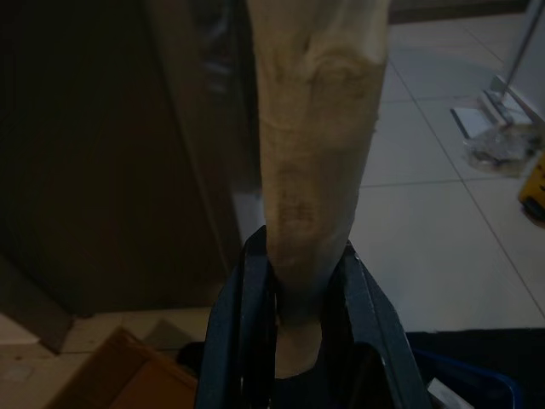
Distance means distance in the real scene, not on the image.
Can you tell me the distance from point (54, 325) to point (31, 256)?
0.23 meters

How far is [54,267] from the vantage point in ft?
2.71

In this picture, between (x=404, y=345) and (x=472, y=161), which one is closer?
(x=404, y=345)

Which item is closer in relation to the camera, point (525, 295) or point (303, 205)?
point (303, 205)

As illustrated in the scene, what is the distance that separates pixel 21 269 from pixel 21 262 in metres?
0.03

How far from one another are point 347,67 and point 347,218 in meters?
0.03

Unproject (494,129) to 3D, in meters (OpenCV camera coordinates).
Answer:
(0.820, -0.290, 1.252)

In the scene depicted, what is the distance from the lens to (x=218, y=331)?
2.58 inches

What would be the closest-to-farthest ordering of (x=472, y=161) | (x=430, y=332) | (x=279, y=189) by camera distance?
(x=279, y=189) < (x=430, y=332) < (x=472, y=161)

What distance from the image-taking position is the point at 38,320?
2.854 feet

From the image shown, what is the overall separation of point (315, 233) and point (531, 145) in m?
1.46

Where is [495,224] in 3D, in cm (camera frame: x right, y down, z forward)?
(68.6, 5.4, 104.5)

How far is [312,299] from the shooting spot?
0.08 metres

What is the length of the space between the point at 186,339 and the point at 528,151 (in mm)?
1294

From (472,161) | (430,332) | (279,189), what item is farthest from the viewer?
(472,161)

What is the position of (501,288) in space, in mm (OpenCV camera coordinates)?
(611, 218, 903)

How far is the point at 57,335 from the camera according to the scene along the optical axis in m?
0.93

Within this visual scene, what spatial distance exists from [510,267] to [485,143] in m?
0.50

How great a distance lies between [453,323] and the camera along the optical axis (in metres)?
0.85

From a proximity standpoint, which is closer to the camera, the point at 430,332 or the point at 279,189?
the point at 279,189

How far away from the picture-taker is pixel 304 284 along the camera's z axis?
0.08 metres

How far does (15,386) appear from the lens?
877 millimetres

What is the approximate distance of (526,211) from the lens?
1058 millimetres
